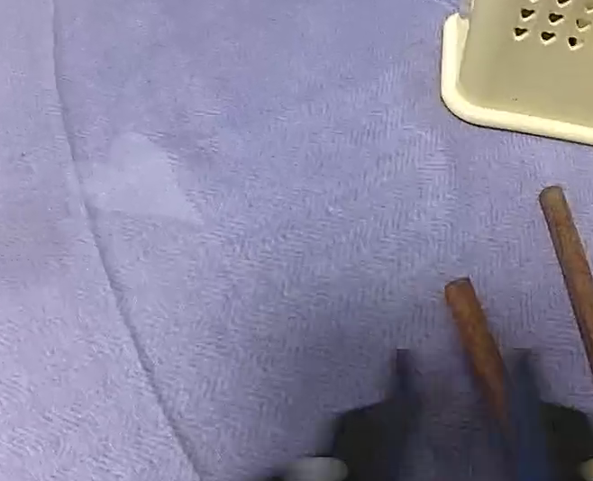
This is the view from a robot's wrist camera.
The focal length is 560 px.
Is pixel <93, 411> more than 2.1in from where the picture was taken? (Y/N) Y.
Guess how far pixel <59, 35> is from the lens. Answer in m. 0.205m.
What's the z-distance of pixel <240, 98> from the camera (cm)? 18.2cm.
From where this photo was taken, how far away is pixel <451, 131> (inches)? 6.8in.
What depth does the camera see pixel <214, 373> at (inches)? 5.3in.
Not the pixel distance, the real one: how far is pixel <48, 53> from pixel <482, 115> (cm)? 17.0cm.
